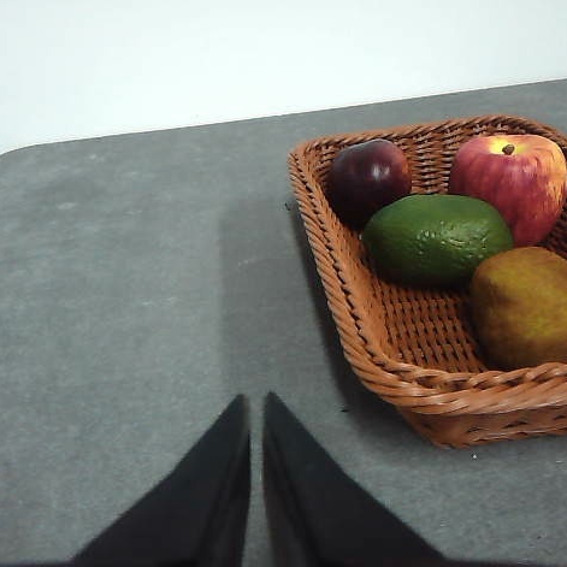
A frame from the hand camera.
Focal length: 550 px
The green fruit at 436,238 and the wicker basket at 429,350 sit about 6 cm from each other.
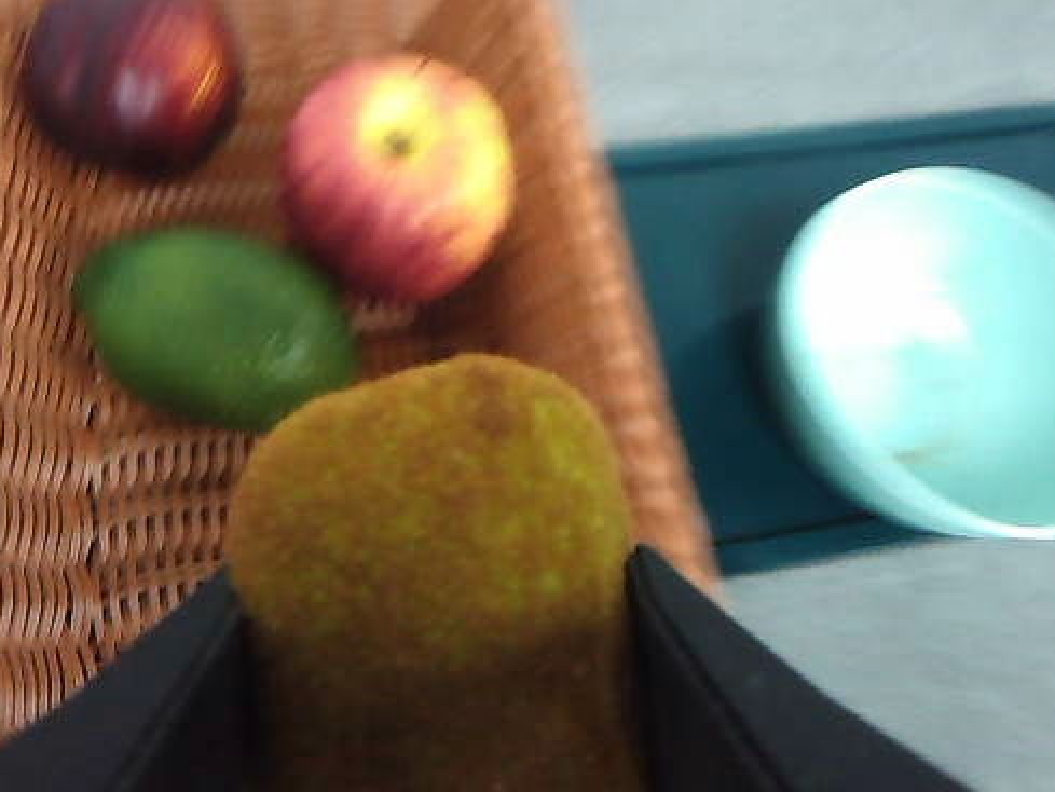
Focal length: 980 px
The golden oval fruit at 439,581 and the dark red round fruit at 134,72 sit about 24 cm from each other.
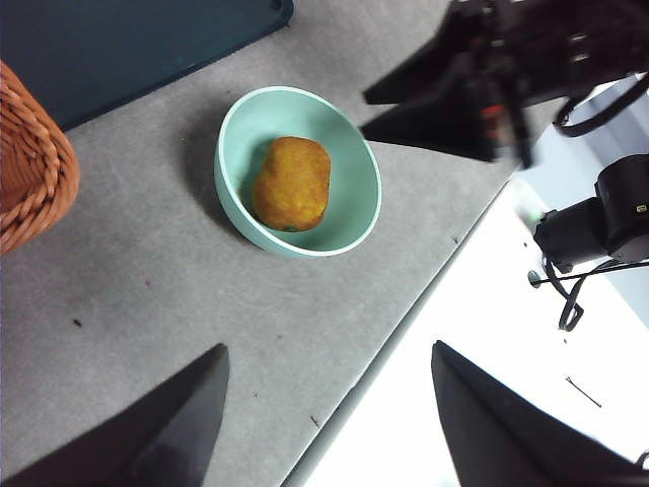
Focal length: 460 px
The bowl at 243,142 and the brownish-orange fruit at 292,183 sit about 5 cm from each other.
